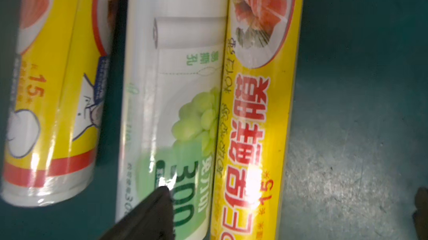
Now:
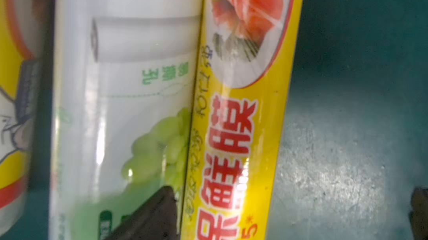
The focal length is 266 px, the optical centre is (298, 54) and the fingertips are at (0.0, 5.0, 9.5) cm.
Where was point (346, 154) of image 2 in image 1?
[348, 133]
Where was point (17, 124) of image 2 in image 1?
[94, 104]
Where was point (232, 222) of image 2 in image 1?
[253, 175]
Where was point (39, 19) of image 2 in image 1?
[111, 25]
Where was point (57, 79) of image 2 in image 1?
[127, 63]
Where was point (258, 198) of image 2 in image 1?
[273, 158]
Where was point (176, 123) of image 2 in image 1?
[209, 98]
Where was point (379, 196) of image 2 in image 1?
[380, 171]
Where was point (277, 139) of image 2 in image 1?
[287, 109]
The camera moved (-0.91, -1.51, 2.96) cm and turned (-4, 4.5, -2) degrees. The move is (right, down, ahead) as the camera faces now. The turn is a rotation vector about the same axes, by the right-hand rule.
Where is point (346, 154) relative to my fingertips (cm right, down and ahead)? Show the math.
In image 1: (348, 133)
Lens distortion: small
Without the rotation = (348, 133) rotated by (4, -4.5, 2) degrees = (324, 114)
Shift in y = 114 - 154 = -40 px
Pixels from centre = 114 - 54 = 60 px
Depth = (focal length * move down - pixels from centre * move ahead) / shift = (266 * (-1.51) - 60 * 2.96) / (-40) = (-401.66 - 177.6) / (-40) = -579.26 / (-40) = 14.5 cm
Right of the camera ~ 2.6 cm
Down from the camera ~ 5.1 cm
Offset = (right, down, depth) - fingertips = (2.6, 5.1, 14.5) - (0.0, 5.0, 9.5) = (2.6, 0.1, 5.0) cm
Is that point where the fingertips would close? no
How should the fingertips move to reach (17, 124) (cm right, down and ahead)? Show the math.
In image 1: (94, 104)
Lens distortion: small
Without the rotation = (94, 104) rotated by (4, -4.5, 2) degrees = (60, 80)
Shift in y = 80 - 124 = -44 px
Pixels from centre = 80 - 54 = 26 px
Depth = (focal length * move down - pixels from centre * move ahead) / shift = (266 * (-1.51) - 26 * 2.96) / (-44) = (-401.66 - 76.96) / (-44) = -478.62 / (-44) = 10.9 cm
Right of the camera ~ -11.6 cm
Down from the camera ~ 2.7 cm
Offset = (right, down, depth) - fingertips = (-11.6, 2.7, 10.9) - (0.0, 5.0, 9.5) = (-11.6, -2.3, 1.4) cm
Is that point where the fingertips would close? no
